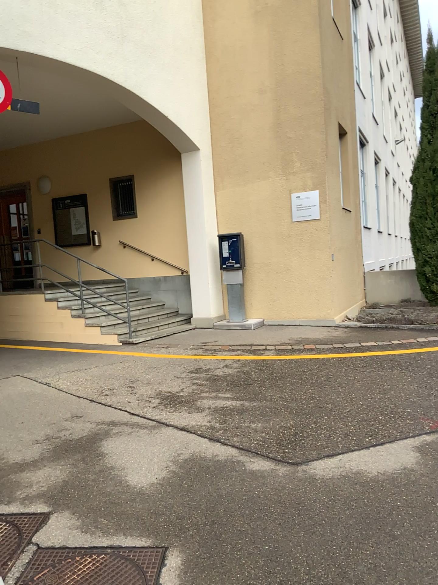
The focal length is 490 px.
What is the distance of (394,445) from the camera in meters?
3.60

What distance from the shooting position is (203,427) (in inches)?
161

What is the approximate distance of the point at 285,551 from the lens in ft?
7.97

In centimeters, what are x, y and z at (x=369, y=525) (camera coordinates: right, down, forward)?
(81, 128, 260)

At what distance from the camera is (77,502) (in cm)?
298

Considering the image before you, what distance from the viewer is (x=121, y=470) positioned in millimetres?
3381

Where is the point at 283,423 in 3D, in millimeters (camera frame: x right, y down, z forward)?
(550, 1158, 4117)

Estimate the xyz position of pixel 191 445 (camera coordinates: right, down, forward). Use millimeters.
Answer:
(-204, 1232, 3754)

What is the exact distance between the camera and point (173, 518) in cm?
275

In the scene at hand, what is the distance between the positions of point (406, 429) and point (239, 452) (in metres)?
1.35

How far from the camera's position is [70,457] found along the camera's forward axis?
11.9 feet

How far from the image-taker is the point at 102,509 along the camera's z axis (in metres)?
2.89

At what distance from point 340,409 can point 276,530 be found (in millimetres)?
1908

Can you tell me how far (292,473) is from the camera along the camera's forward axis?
3.25 m
